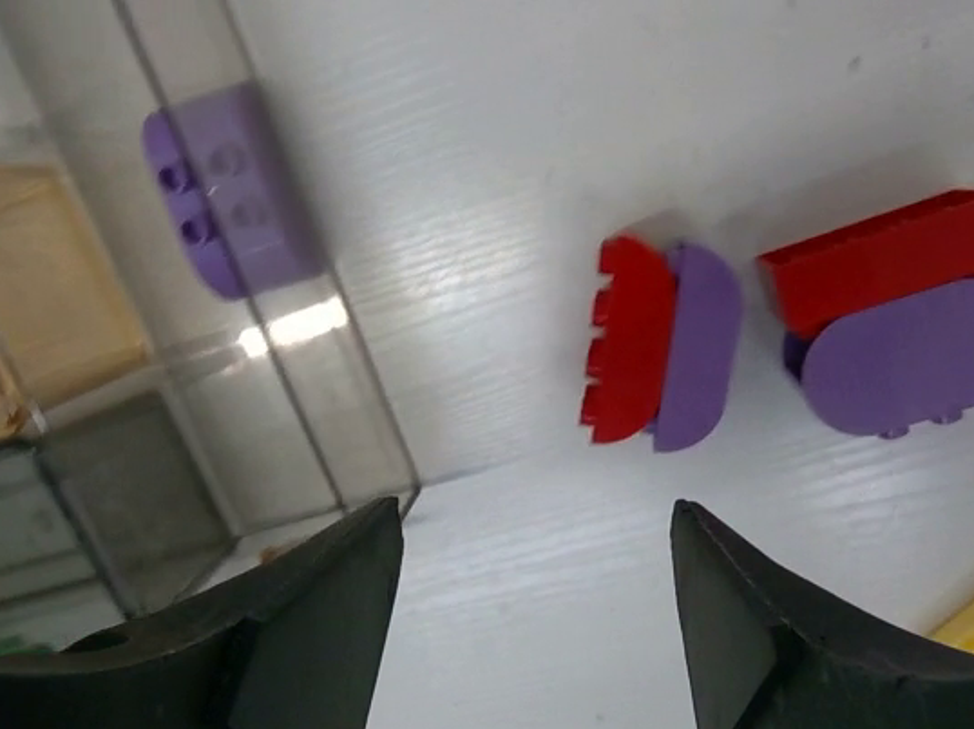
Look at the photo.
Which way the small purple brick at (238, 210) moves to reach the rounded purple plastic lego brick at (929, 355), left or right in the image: right.
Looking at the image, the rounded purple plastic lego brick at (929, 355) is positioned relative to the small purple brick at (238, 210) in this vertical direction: down.
